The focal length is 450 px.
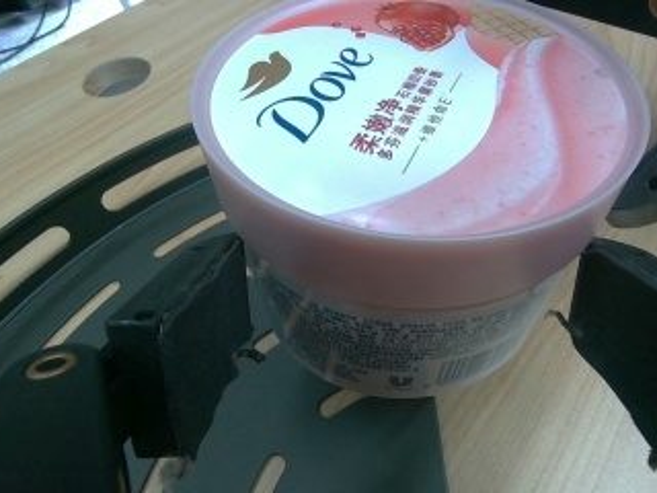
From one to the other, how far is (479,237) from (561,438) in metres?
0.139

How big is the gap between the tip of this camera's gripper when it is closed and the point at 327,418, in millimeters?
91

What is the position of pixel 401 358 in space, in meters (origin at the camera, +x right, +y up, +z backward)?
(0.015, -0.023, -0.089)

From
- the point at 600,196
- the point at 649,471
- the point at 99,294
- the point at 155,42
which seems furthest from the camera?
the point at 155,42

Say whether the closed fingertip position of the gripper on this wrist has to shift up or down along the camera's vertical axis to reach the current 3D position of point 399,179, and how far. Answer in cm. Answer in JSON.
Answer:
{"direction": "up", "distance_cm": 1.8}

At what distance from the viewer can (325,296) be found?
0.080m

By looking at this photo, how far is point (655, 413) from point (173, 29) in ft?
1.363

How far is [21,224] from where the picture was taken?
21.1 centimetres

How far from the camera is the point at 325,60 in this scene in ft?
0.299

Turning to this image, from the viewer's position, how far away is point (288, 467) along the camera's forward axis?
0.169 metres

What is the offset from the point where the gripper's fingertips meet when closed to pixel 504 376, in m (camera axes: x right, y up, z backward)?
(0.052, -0.046, -0.064)

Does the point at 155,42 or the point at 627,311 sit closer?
the point at 627,311

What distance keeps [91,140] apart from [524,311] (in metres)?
0.302

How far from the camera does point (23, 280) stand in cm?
23.1

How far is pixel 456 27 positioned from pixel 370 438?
14.3 centimetres

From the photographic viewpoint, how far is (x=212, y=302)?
8.2 cm

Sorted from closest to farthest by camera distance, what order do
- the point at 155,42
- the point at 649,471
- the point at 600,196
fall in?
the point at 600,196, the point at 649,471, the point at 155,42

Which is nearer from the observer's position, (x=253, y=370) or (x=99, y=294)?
(x=253, y=370)

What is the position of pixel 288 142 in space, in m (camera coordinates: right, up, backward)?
(-0.007, 0.018, -0.078)

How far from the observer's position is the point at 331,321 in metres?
0.086

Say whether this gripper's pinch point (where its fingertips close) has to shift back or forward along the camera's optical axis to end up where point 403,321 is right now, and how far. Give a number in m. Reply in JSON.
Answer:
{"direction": "back", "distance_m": 0.034}

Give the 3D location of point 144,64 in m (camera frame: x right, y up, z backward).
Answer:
(-0.140, 0.139, -0.354)

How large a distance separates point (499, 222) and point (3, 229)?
22.0 centimetres

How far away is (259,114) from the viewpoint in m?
0.083

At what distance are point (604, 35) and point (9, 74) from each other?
44.9 centimetres

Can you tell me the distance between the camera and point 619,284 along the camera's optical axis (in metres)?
0.069

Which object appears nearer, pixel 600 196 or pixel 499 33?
pixel 600 196
